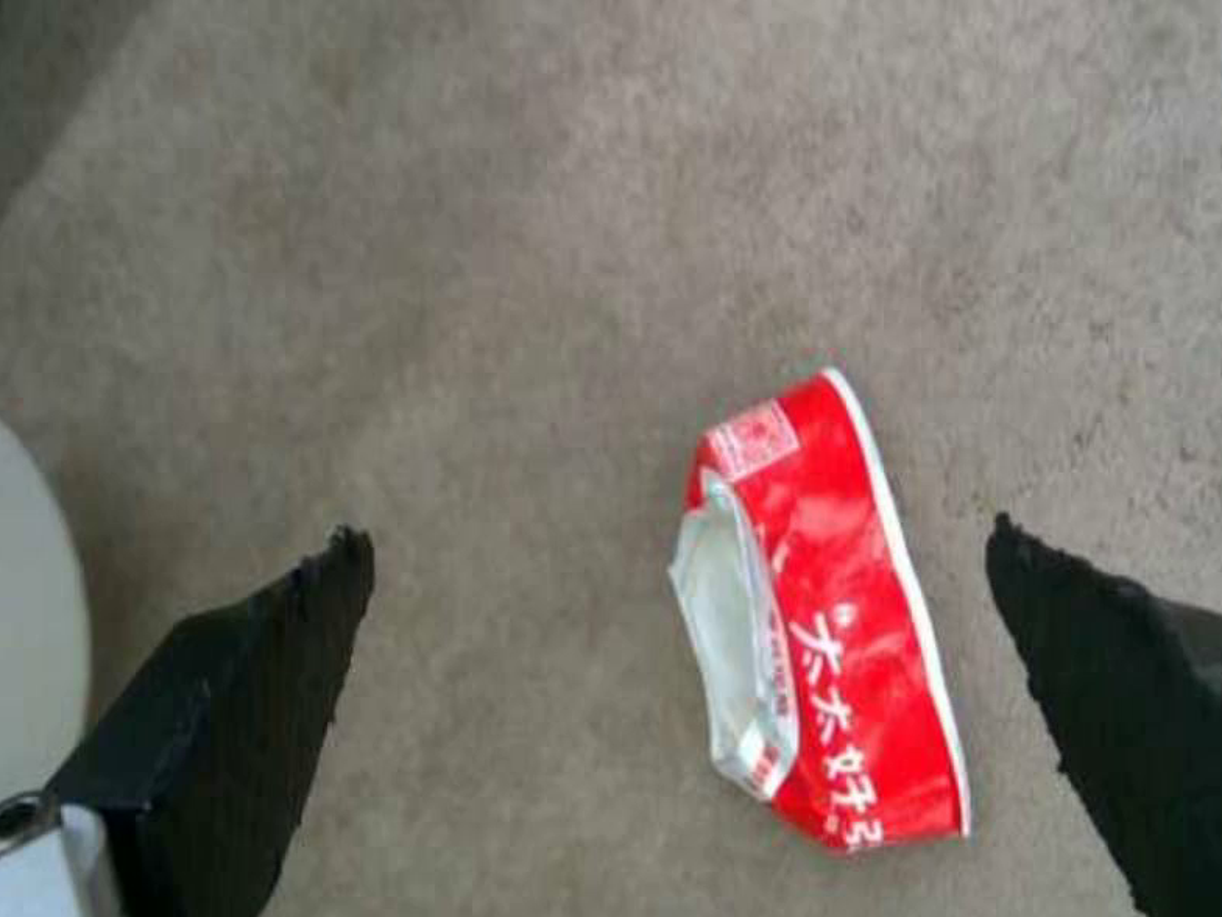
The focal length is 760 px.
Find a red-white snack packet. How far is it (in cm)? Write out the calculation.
Pixel: (817, 623)
Edge pixels: (695, 652), (923, 596)
Apparent size = √((923 − 695)² + (652 − 596)²) = 235 px
True size ≈ 10.3 cm
Depth = focal length × true size ÷ apparent size = 760 × 10.3 ÷ 235 = 33.3 cm
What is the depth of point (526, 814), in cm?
37.1
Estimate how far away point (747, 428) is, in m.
0.35
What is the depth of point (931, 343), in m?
0.37
